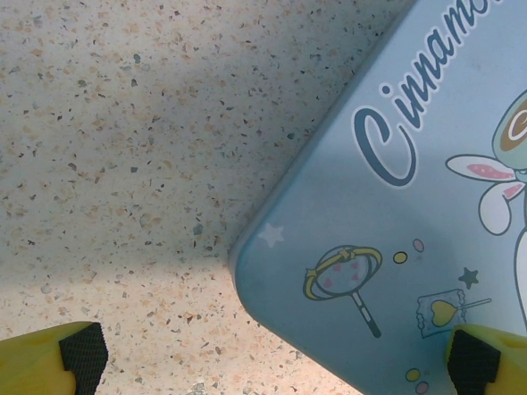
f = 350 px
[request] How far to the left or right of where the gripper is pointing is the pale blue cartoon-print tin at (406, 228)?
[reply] right by 0.035 m
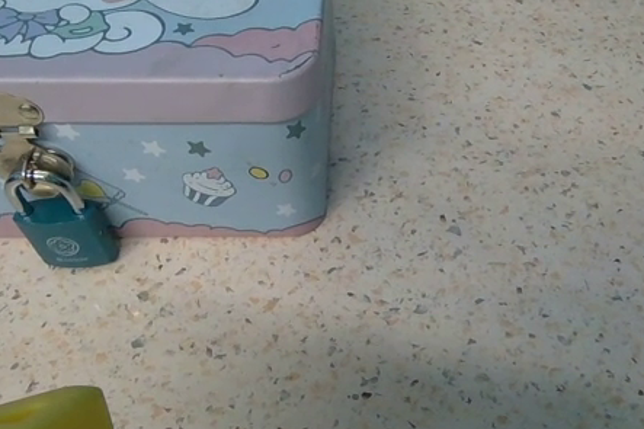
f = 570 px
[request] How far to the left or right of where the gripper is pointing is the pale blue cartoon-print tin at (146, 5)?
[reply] left by 0.072 m
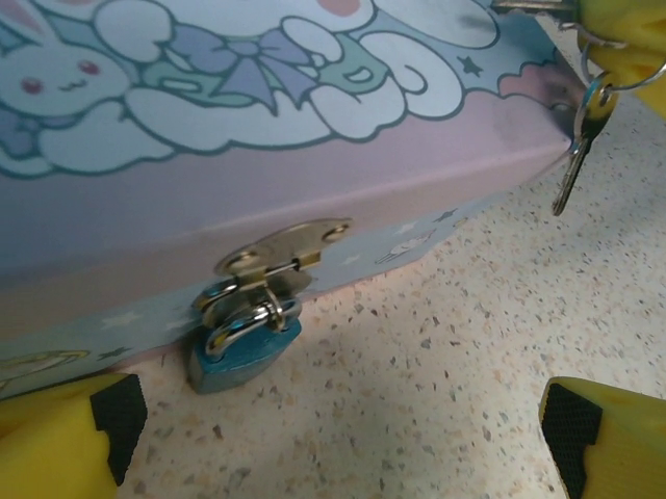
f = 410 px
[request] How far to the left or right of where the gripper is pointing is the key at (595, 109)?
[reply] right by 0.053 m
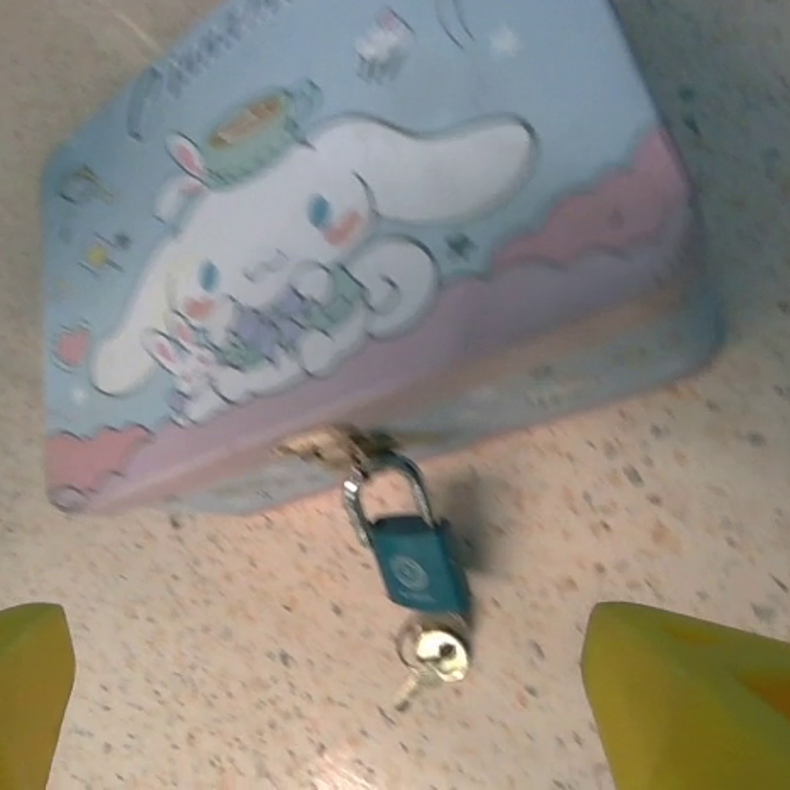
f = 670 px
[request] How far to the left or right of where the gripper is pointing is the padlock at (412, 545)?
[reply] right by 0.024 m
